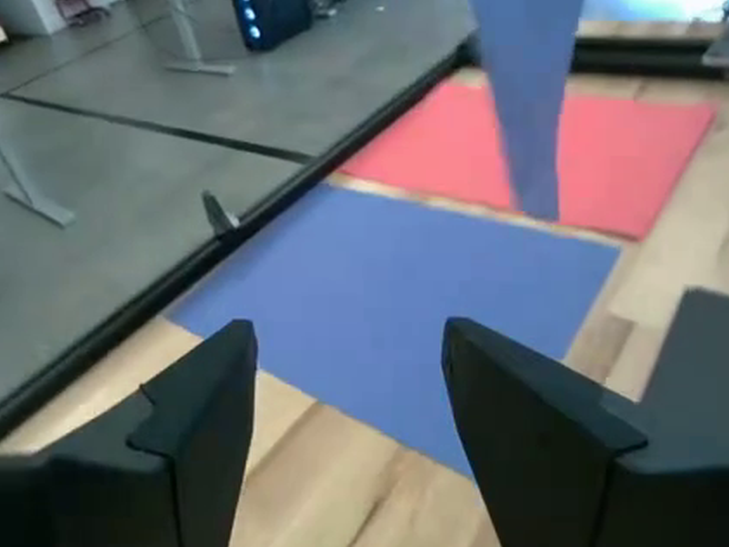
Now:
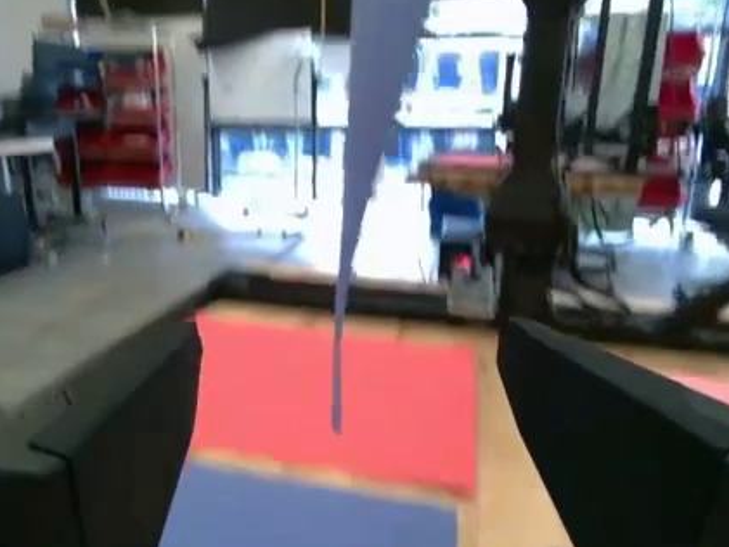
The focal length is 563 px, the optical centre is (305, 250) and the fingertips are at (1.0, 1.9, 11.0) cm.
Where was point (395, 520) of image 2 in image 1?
[564, 256]
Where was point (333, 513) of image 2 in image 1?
[516, 249]
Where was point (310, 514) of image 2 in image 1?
[503, 245]
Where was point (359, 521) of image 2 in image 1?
[538, 252]
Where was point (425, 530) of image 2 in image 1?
[584, 266]
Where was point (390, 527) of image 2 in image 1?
[556, 262]
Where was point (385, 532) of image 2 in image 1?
[550, 266]
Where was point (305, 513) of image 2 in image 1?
[499, 243]
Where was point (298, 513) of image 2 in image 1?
[494, 243]
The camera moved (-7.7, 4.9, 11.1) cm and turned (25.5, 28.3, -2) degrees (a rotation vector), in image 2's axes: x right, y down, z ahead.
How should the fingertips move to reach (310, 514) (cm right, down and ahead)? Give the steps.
Match in image 1: (503, 245)
Lens distortion: small
Without the rotation = (503, 245) rotated by (-25.5, -28.3, 2) degrees = (212, 514)
Parallax in x = 212 − 310 = -98 px
Pixels from centre = 212 − 305 = -93 px
Depth = (focal length × move right − pixels from centre × move ahead) / parallax = (563 × (-7.7) − (-93) × 11.1) / (-98) = (-4335.1 − (-1032.3)) / (-98) = -3302.8 / (-98) = 33.7 cm
Right of the camera ≈ 0.3 cm
Down from the camera ≈ 16.0 cm
From the fingertips = (right, down, depth) − fingertips = (0.3, 16.0, 33.7) − (1.0, 1.9, 11.0) = (-0.7, 14.1, 22.7) cm
Between the fingers? no
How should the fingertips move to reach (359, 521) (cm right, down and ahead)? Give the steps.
Match in image 1: (538, 252)
Lens distortion: small
Without the rotation = (538, 252) rotated by (-25.5, -28.3, 2) degrees = (247, 519)
Parallax in x = 247 − 359 = -112 px
Pixels from centre = 247 − 305 = -58 px
Depth = (focal length × move right − pixels from centre × move ahead) / parallax = (563 × (-7.7) − (-58) × 11.1) / (-112) = (-4335.1 − (-643.8)) / (-112) = -3691.3 / (-112) = 33.0 cm
Right of the camera = (x − centre x) × depth / focal length = (359 − 305) × 33.0 / 563 = 3.2 cm
Down from the camera = (y − centre y) × depth / focal length = (521 − 250) × 33.0 / 563 = 15.9 cm
From the fingertips = (right, down, depth) − fingertips = (3.2, 15.9, 33.0) − (1.0, 1.9, 11.0) = (2.2, 14.0, 22.0) cm
Between the fingers? no
